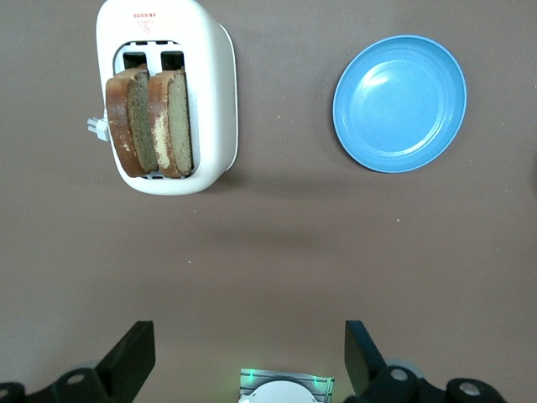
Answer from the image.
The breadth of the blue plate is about 19.6 centimeters.
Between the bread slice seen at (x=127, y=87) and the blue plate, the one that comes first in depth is the bread slice.
